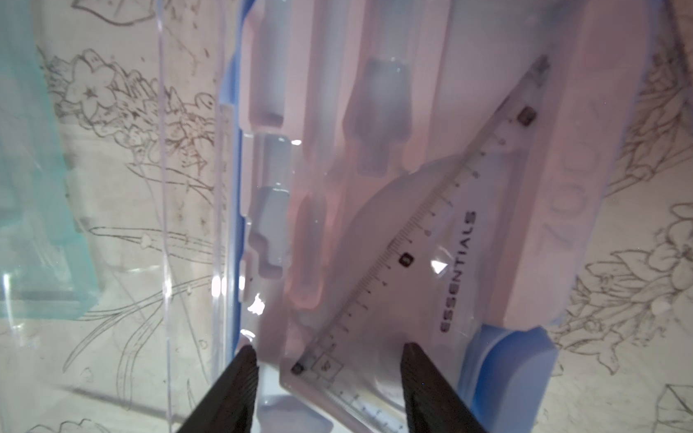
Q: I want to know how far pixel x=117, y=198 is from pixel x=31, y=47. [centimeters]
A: Approximately 5.7 cm.
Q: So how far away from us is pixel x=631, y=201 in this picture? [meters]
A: Approximately 0.095 m.
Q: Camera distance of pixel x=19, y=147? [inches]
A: Approximately 3.9 in.
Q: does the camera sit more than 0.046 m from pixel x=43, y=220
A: Yes.
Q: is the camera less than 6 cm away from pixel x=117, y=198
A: No.
